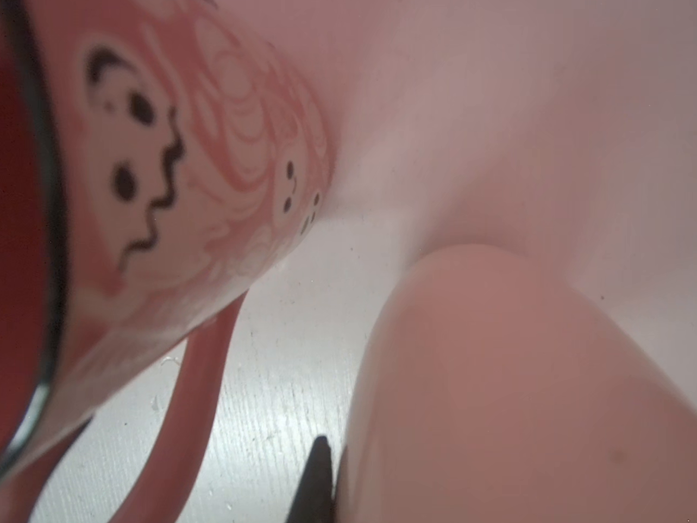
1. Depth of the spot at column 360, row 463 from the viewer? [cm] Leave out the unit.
7.1
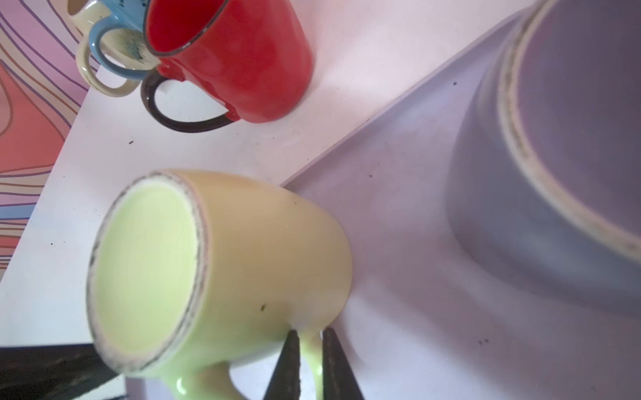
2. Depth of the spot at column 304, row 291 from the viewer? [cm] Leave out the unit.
9.5
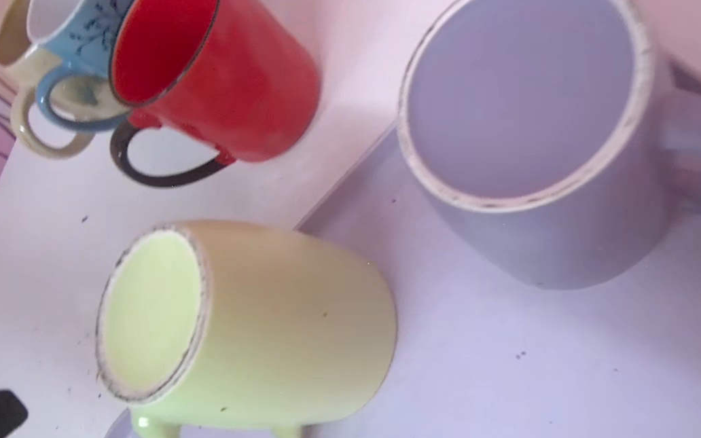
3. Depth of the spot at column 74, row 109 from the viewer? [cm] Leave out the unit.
38.4
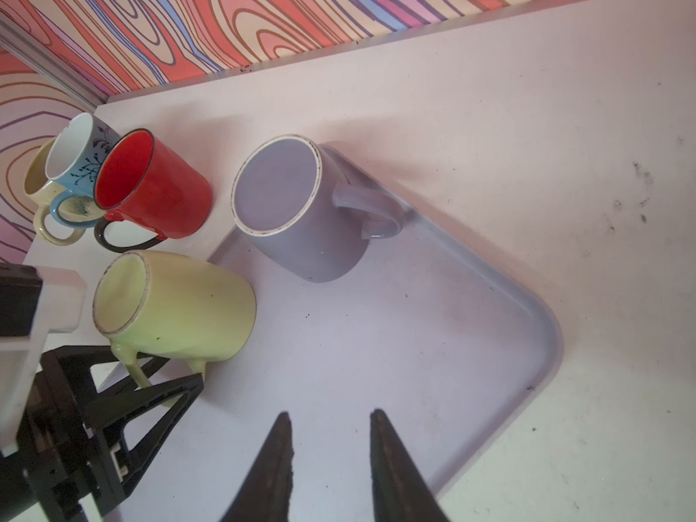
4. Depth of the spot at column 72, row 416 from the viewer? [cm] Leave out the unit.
16.8
